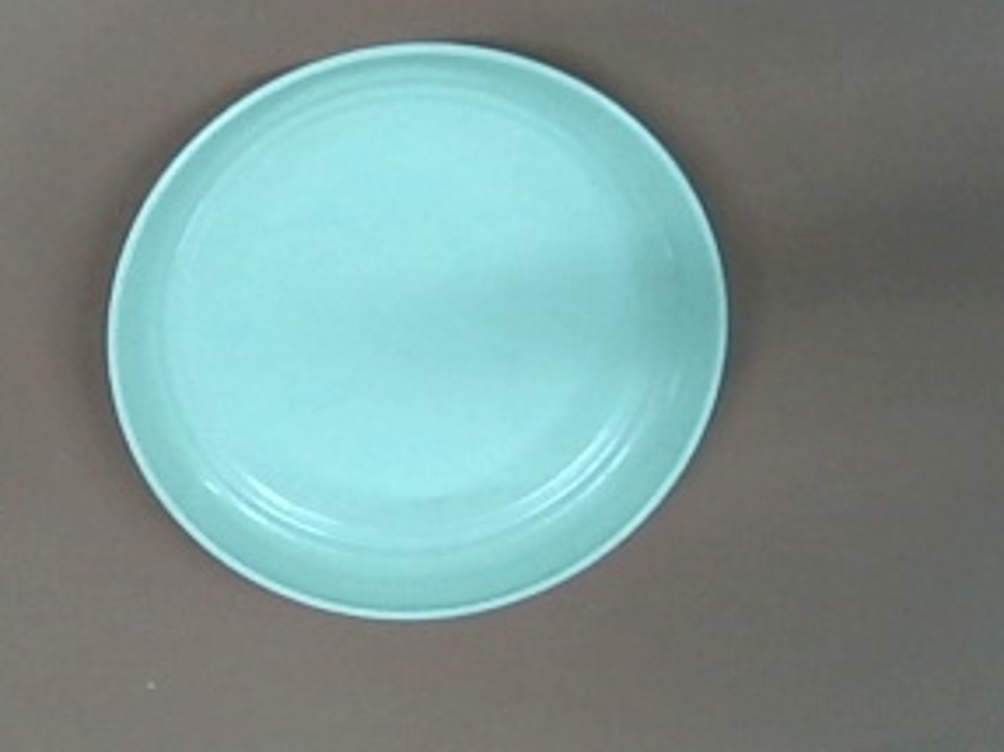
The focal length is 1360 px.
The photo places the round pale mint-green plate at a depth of 45 centimeters.
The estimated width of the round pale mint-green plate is 20 centimeters.
